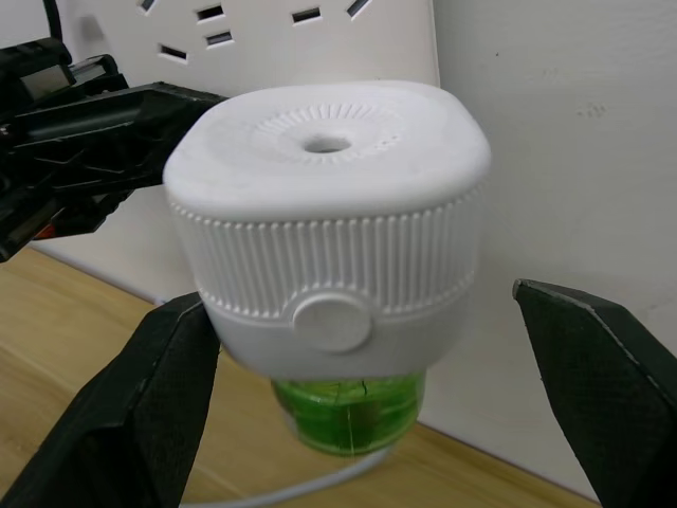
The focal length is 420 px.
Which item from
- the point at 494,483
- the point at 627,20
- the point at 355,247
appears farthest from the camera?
the point at 494,483

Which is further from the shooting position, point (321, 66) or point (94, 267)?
point (94, 267)

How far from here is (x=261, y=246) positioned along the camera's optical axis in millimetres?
67

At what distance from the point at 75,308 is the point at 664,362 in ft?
1.618

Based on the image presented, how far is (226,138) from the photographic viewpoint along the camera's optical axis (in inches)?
3.25

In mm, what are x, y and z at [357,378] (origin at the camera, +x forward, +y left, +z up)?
(79, -4, -24)

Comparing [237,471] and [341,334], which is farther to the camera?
[237,471]

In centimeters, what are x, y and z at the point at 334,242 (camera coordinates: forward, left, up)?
(6.5, 0.0, 0.2)

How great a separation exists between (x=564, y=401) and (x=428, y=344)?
0.099 ft

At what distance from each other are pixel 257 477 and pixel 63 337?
253 mm

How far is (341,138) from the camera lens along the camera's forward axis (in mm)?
82

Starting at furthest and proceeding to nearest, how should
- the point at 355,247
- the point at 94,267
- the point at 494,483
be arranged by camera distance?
the point at 94,267, the point at 494,483, the point at 355,247

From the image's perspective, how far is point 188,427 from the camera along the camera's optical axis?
73 millimetres

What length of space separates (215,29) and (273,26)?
0.061ft

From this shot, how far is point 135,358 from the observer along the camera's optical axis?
0.066 meters

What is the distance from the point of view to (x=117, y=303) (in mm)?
429

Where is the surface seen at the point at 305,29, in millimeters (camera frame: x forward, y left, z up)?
(117, 9, 65)

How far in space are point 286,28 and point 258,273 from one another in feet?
0.276

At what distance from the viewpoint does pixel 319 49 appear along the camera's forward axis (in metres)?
0.119

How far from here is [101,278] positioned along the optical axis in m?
0.459

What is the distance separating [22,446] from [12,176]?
0.300m

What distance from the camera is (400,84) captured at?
0.107 metres
